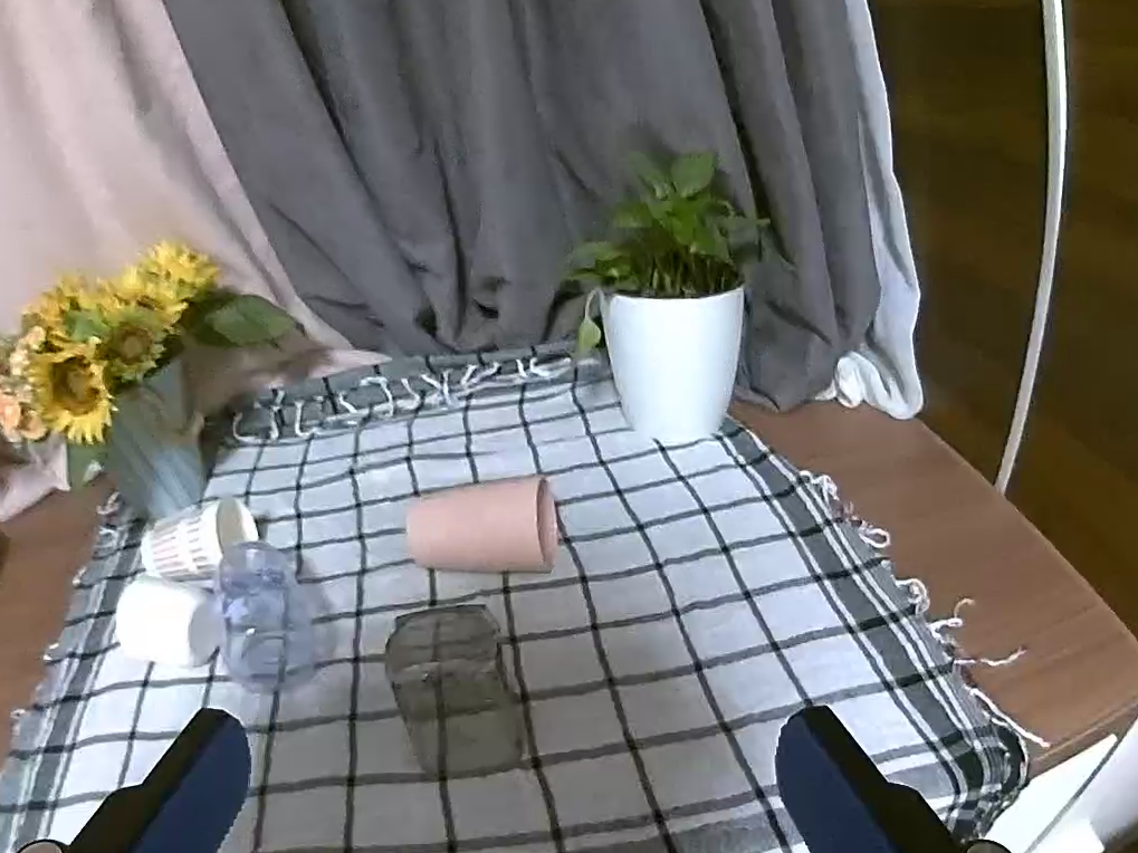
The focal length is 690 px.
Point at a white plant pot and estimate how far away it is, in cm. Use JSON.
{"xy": [671, 351], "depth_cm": 60.6}
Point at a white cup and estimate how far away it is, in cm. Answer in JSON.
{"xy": [181, 547], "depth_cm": 55.6}
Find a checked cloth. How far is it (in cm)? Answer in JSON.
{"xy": [715, 593], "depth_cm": 49.7}
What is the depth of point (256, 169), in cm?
65.9
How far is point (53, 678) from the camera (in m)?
0.504
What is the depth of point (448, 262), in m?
0.727
